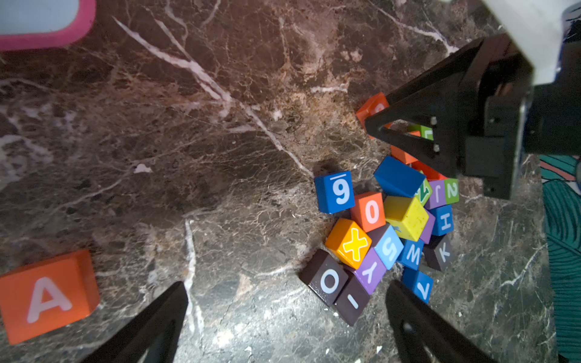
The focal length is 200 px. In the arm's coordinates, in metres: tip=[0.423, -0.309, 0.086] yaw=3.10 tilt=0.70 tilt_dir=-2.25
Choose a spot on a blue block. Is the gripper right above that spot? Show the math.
Blue block: pixel (400, 180)
Spot straight below the gripper: (246, 254)
Offset right in the image: about 0.148 m
Offset up in the image: about 0.053 m
Image right, in the arm's axes = (cos(yaw), sin(yaw)) = (cos(3.10), sin(3.10)) = (-0.999, 0.042)
Image up, in the arm's axes = (-sin(yaw), cos(yaw)) = (-0.042, -0.999)
Move = offset right * image right + offset up * image up = 0.148 * (-0.999, 0.042) + 0.053 * (-0.042, -0.999) = (-0.150, -0.047) m
Target = tip + move = (0.423, -0.309) + (-0.150, -0.047) = (0.273, -0.356) m
Distance to move = sqrt((-0.150)^2 + (-0.047)^2) = 0.157 m
Lined up (within 0.02 m)? 0.157 >= 0.02, so no
